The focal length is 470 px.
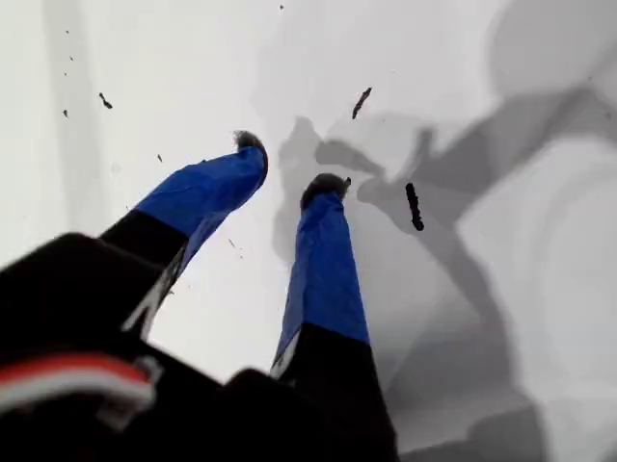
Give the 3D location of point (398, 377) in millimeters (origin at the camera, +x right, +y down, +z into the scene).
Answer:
(38, 61, 196)

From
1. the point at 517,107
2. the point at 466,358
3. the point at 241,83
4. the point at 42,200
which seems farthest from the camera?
the point at 42,200

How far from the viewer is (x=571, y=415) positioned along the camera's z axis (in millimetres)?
164

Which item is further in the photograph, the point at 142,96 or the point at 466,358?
the point at 142,96

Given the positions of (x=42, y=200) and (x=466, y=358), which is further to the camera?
(x=42, y=200)

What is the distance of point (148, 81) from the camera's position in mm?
238

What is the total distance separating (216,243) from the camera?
0.772ft

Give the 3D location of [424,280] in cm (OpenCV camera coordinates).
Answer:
(4.6, 1.9, 18.2)

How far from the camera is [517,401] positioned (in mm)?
173

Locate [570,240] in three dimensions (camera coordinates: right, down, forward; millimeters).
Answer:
(85, 3, 154)

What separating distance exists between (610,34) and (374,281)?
0.371 ft

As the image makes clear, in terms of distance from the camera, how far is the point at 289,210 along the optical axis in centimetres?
20.8

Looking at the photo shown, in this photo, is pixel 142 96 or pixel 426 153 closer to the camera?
pixel 426 153

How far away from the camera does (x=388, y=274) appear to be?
18.9 centimetres

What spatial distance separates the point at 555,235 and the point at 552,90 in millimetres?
46

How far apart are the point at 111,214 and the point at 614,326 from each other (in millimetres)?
246

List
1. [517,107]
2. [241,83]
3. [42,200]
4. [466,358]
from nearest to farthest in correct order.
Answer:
[517,107] < [466,358] < [241,83] < [42,200]

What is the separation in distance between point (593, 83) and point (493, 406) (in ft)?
0.383

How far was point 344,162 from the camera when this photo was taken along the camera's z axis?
19.0 cm

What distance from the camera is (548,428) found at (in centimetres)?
16.9

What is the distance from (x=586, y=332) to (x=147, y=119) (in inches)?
8.43

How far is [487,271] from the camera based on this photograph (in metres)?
0.169

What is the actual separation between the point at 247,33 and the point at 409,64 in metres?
0.074
